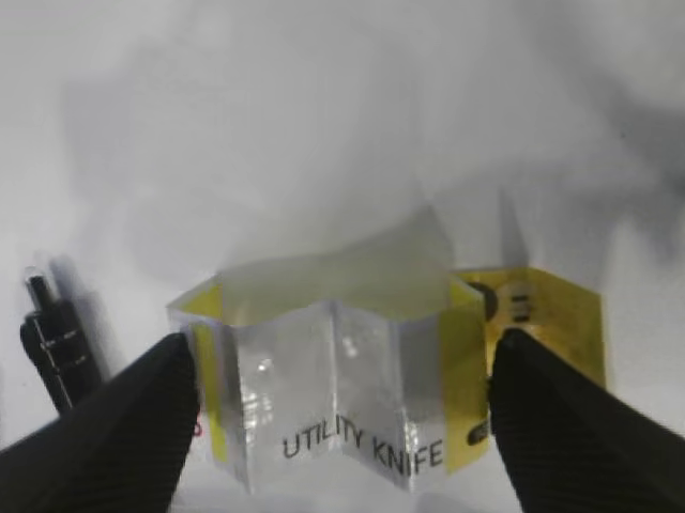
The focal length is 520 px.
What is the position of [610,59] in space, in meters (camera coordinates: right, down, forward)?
(0.058, -0.039, 0.116)

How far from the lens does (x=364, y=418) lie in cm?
11.0

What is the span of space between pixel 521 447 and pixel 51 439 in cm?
8.2

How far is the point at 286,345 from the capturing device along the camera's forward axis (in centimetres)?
10.8

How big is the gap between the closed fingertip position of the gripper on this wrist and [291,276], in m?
0.03

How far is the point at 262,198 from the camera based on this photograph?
0.13 meters

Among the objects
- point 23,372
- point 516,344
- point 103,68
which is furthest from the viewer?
point 23,372

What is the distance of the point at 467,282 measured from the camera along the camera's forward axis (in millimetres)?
130

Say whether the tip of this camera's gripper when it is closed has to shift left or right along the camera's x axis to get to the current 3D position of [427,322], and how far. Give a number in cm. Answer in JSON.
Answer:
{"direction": "right", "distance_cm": 1.8}

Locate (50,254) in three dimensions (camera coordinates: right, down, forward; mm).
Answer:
(-78, 5, 141)

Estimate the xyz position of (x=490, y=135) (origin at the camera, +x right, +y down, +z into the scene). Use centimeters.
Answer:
(3.4, -2.4, 12.3)

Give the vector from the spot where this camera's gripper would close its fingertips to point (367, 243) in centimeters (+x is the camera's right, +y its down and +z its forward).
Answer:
(0.7, -2.4, 1.1)

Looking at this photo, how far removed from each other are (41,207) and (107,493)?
0.286ft

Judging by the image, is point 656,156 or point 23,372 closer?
point 656,156

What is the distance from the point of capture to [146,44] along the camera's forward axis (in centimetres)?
12.5

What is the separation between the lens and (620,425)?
0.258ft

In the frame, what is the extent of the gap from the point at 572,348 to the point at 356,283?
2.15 inches

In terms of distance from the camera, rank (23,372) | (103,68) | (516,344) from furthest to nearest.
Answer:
(23,372), (103,68), (516,344)

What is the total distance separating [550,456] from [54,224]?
0.420 feet

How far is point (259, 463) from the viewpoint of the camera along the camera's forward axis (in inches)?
4.50

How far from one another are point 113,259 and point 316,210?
56 mm

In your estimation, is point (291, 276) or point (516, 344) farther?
point (291, 276)

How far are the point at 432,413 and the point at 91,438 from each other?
2.46 inches

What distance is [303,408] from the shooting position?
112 millimetres

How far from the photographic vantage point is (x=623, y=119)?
0.12 m

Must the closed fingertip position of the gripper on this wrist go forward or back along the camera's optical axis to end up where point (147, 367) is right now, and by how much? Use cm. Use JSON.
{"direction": "back", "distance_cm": 2.3}
